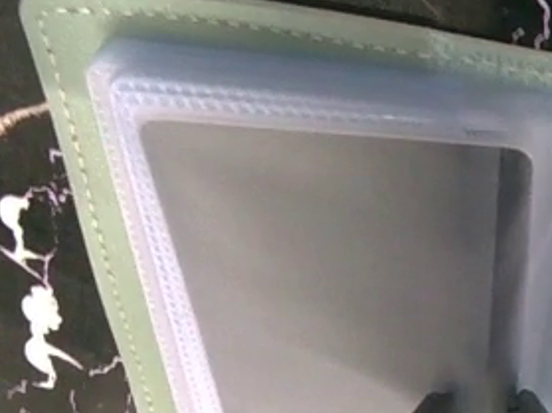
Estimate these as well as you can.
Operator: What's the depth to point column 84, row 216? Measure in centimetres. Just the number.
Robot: 15.7
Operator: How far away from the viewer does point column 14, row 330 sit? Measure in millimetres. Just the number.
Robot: 202
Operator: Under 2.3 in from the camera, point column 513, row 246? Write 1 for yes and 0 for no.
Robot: 0
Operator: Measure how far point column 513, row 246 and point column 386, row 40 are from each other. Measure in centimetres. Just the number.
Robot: 3.4
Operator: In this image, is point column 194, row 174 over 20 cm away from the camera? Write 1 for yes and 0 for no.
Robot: 0
